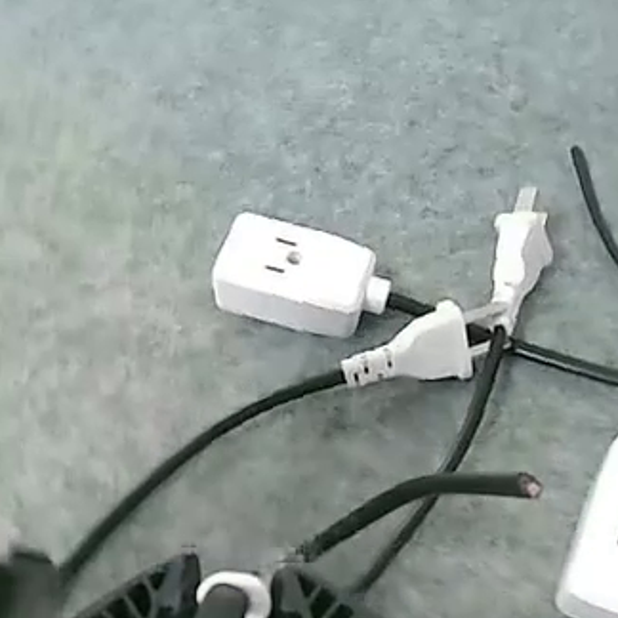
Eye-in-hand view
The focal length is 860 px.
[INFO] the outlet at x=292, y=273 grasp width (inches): 1.3
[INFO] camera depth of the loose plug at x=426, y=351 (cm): 25.9
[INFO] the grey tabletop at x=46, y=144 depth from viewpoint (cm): 36.1
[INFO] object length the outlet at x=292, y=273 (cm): 5.1
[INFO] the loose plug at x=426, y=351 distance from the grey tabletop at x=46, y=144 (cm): 19.9
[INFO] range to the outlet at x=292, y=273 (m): 0.275
